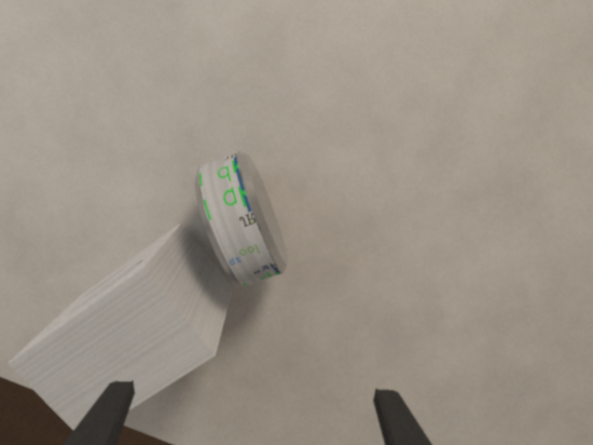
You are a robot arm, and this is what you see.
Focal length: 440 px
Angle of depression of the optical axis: 76°
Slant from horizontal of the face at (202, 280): 90°
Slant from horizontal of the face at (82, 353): 0°
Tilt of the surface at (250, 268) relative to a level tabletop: 33°
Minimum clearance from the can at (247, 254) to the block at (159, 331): 23mm
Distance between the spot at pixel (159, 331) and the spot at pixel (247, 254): 67mm
